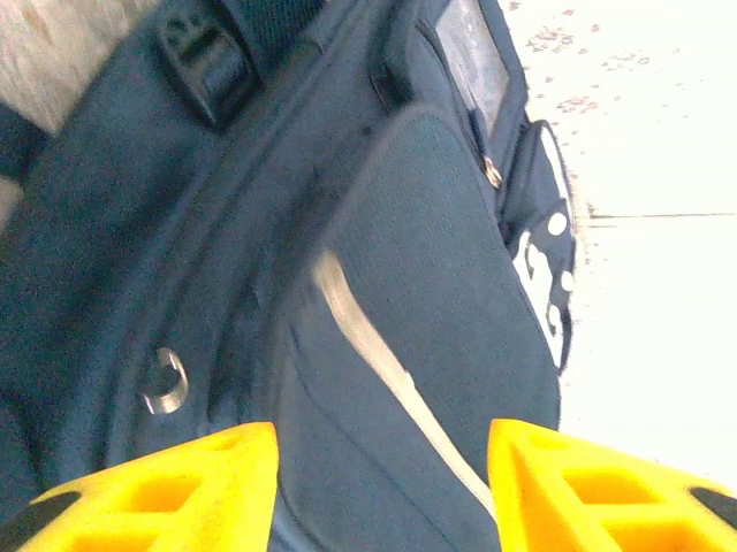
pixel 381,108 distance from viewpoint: 20.1 centimeters.
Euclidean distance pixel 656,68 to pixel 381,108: 43.5 centimeters.
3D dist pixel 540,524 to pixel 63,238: 16.3 centimeters.
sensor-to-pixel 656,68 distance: 47.6 centimeters.
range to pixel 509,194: 29.2 centimeters.
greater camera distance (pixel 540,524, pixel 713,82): Pixel 713,82.
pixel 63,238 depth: 15.2 centimeters.
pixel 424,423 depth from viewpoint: 18.6 centimeters.
